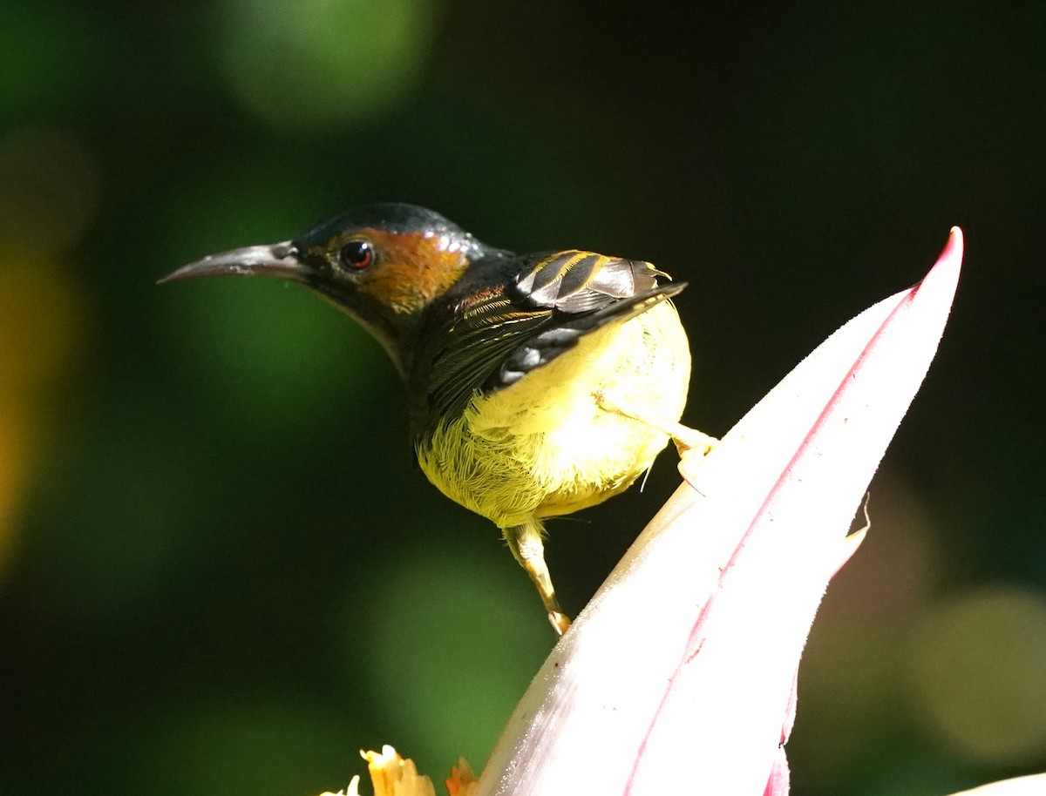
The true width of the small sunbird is 3 cm.
